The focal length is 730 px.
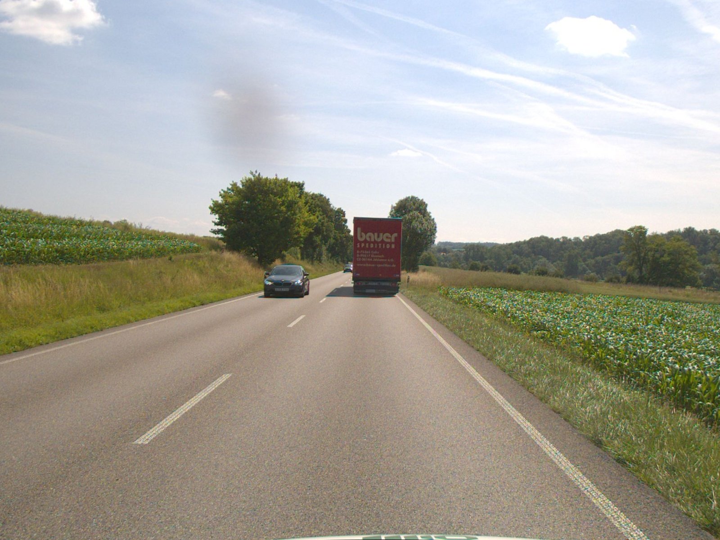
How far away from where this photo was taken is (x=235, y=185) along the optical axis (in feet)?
220

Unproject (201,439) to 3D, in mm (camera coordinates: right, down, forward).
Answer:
(-1365, 1398, 6323)

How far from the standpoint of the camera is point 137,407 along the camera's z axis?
789cm

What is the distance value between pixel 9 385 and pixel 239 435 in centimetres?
414

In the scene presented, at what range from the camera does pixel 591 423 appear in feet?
22.5

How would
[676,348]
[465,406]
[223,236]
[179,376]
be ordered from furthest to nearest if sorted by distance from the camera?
[223,236], [676,348], [179,376], [465,406]

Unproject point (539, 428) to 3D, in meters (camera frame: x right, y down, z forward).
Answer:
(1.72, 1.45, 6.90)

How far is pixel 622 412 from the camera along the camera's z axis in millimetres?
7507

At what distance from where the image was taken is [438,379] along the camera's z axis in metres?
9.99

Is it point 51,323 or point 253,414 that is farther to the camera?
point 51,323

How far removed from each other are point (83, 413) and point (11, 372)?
10.7 feet

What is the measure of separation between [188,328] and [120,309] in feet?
12.2

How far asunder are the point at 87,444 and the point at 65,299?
47.3 feet

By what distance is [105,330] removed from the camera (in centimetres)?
1639

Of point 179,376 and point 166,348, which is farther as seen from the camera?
point 166,348

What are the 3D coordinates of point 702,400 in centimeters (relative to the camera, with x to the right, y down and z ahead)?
(489, 177, 1024)

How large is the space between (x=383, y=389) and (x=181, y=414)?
102 inches

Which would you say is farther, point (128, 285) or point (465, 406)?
point (128, 285)

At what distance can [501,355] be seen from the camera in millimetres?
12161

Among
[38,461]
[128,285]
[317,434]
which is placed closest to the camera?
[38,461]

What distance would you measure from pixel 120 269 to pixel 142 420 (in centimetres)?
2432

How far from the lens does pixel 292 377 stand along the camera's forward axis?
9932 mm

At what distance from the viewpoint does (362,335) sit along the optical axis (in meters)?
16.1
